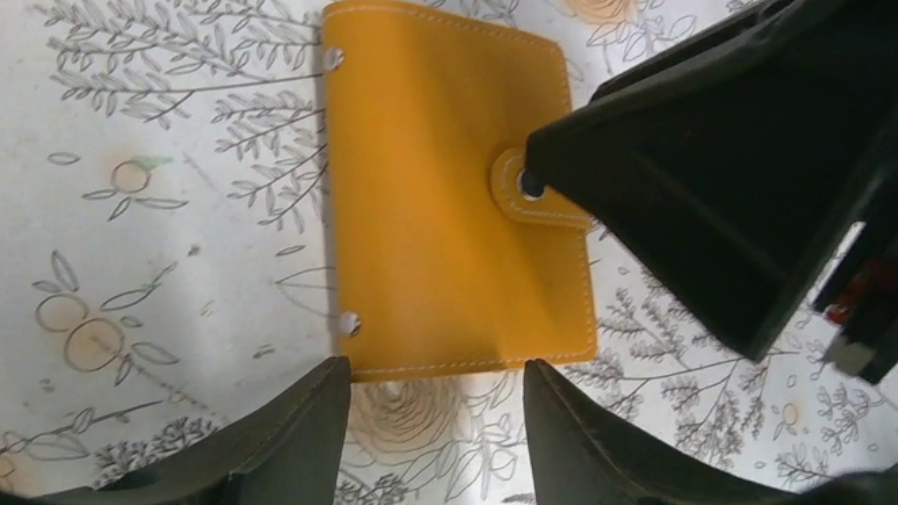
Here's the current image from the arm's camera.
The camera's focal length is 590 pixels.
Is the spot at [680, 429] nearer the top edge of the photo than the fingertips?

no

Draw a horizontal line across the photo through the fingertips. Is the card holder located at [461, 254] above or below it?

above

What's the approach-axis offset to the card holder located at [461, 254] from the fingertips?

approximately 0.031 m

